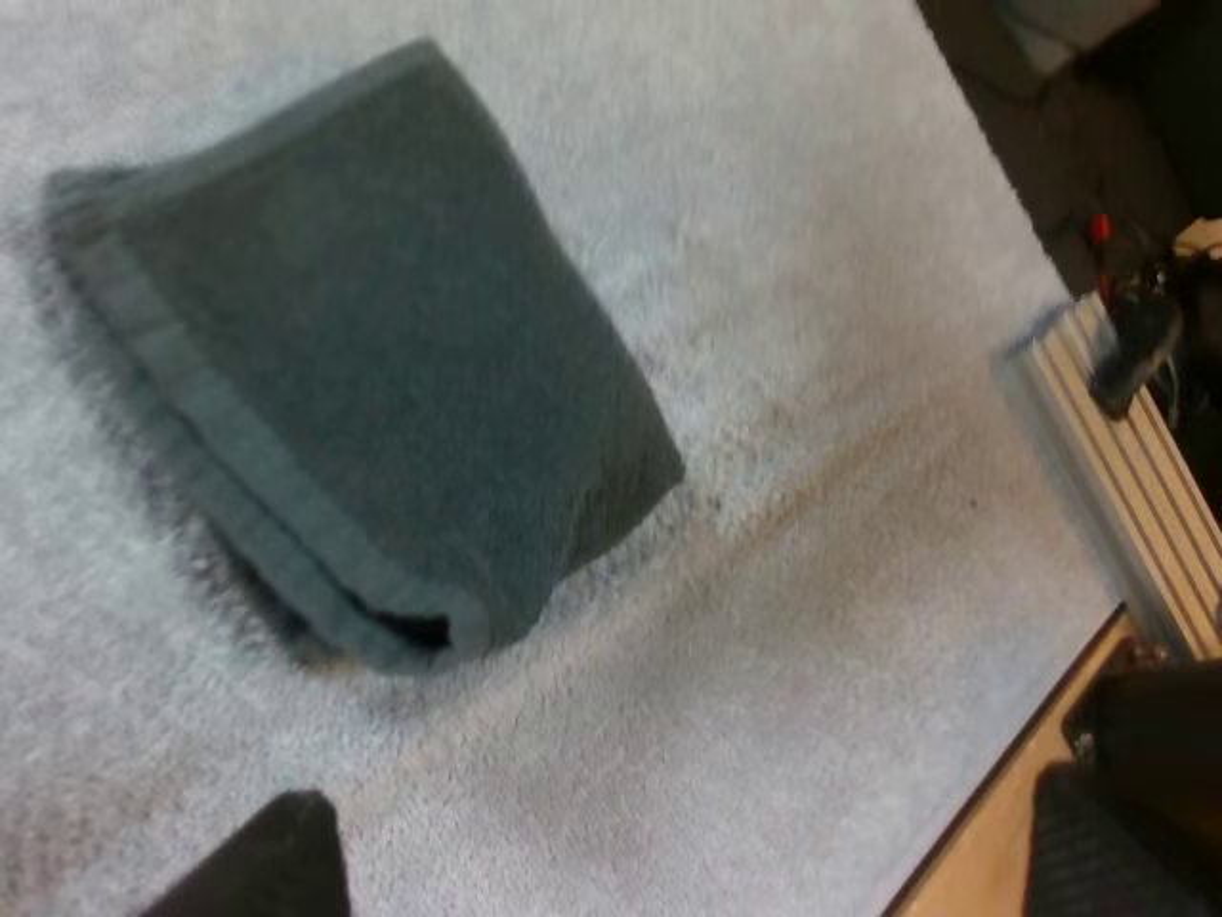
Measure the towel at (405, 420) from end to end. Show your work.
Physical size ≈ 16.1 cm
Edges: (239, 136), (528, 629)
Size in the image = √((528 − 239)² + (629 − 136)²) = 571 px
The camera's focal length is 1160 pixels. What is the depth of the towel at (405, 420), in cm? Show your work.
Depth = focal length × physical size ÷ size in the image = 1160 × 16.1 ÷ 571 = 32.7 cm
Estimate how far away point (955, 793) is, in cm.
43.1
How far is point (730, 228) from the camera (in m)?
0.459
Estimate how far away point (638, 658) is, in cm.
35.9
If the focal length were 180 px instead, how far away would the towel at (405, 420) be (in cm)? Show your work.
Depth = focal length × physical size ÷ size in the image = 180 × 16.1 ÷ 571 = 5.1 cm
